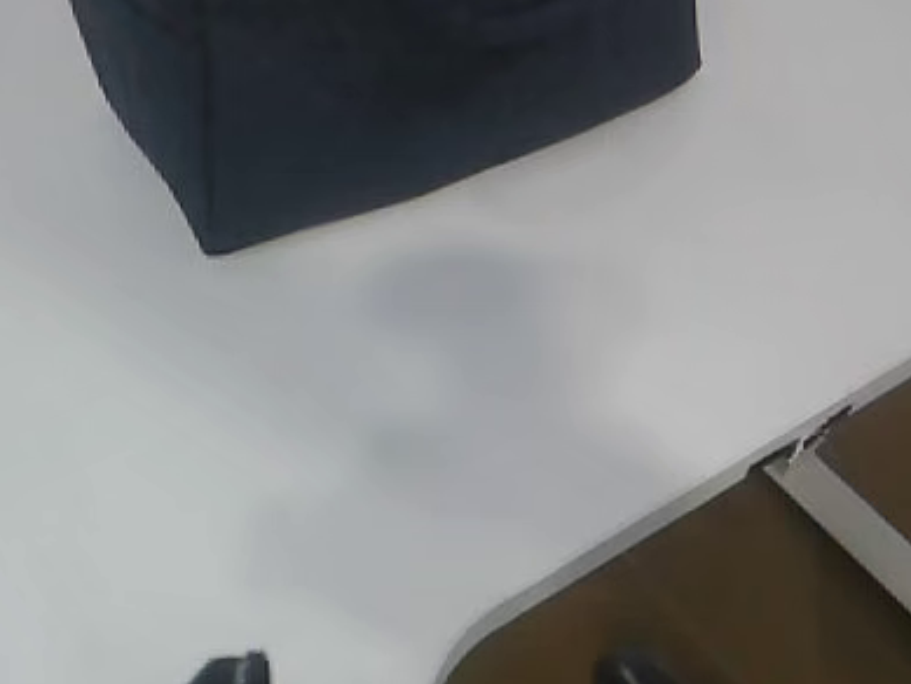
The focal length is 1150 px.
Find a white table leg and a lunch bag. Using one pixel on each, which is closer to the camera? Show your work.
White table leg: pixel (891, 570), depth ~ 76.1 cm
Lunch bag: pixel (366, 52), depth ~ 36.0 cm
Compare the depths: 36.0 < 76.1
Closer: lunch bag
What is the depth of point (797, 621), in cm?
74.7
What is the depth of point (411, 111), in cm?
39.0
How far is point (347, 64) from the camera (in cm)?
36.0
